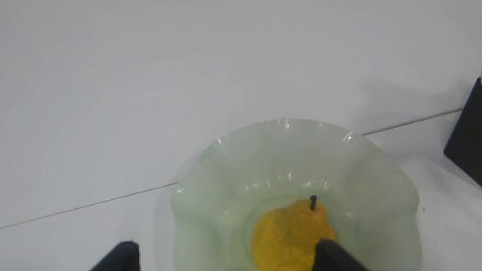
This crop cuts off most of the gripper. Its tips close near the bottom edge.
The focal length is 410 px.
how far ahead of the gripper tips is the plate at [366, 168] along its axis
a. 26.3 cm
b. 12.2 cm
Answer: a
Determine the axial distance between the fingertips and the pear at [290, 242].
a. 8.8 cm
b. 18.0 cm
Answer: b
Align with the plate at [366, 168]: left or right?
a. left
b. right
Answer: b
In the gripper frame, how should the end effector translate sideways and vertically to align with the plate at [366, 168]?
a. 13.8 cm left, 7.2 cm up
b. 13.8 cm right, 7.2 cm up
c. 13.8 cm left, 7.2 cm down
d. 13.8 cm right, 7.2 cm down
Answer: d
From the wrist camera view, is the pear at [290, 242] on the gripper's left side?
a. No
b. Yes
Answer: a
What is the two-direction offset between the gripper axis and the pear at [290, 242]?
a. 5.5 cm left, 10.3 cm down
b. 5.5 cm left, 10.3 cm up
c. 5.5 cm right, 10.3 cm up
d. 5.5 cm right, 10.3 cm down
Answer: d
